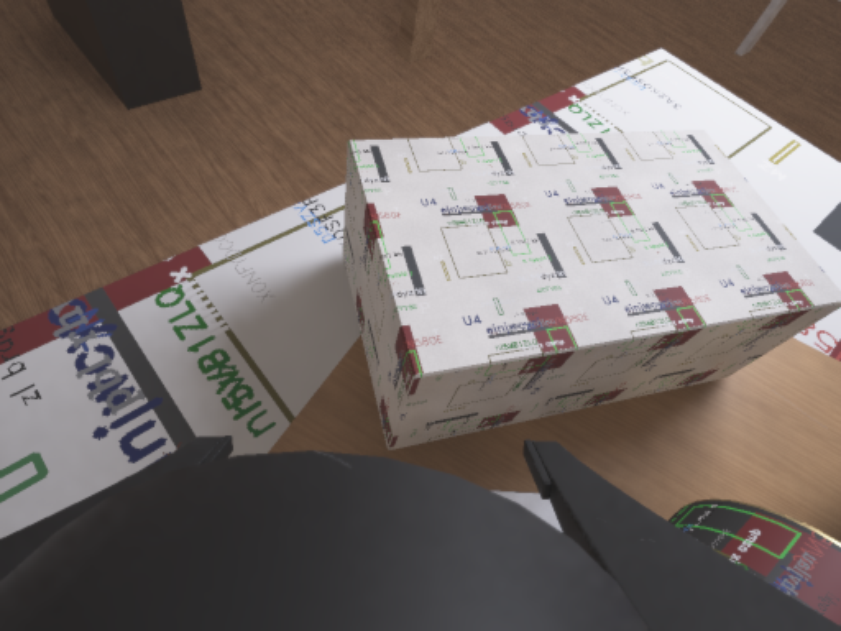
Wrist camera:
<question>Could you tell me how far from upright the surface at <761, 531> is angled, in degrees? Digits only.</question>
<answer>39</answer>
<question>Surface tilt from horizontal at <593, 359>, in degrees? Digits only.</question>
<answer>90</answer>
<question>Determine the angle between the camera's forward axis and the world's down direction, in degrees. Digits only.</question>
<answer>34</answer>
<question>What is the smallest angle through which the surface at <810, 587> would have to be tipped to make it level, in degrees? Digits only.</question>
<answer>31</answer>
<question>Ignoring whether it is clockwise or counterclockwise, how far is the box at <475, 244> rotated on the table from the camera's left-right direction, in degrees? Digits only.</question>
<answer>15</answer>
